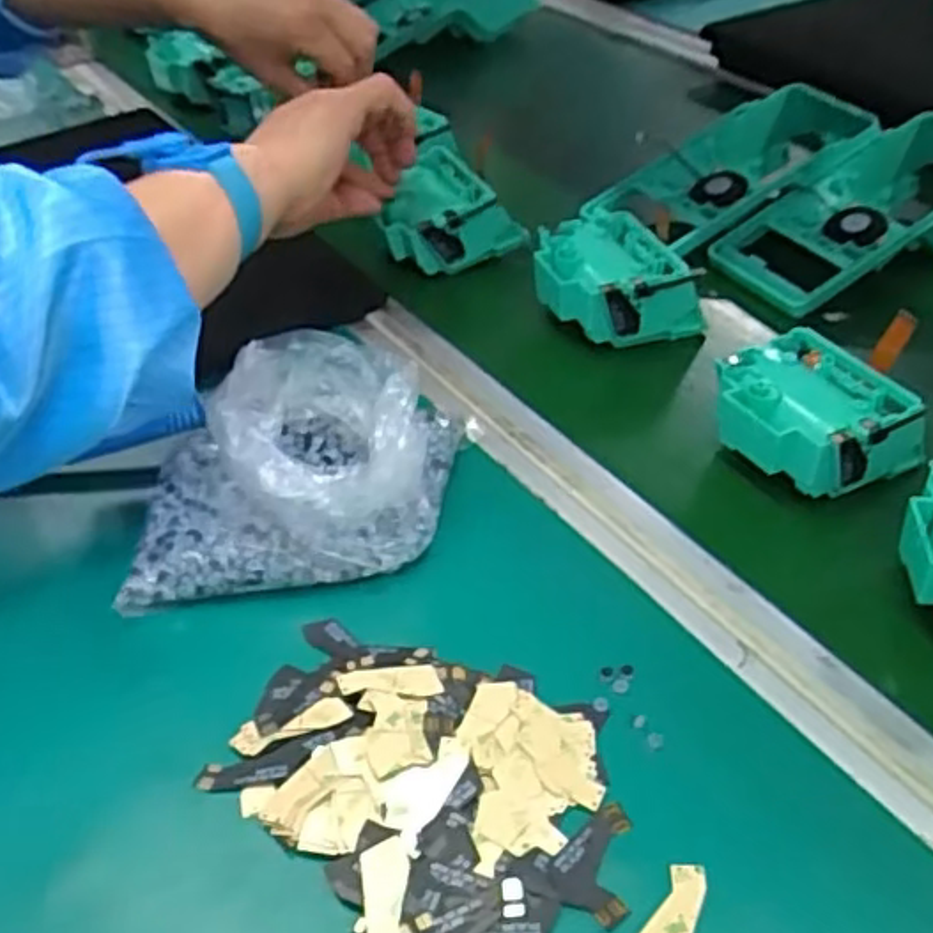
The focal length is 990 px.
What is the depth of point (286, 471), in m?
0.394
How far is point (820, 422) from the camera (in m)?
0.422
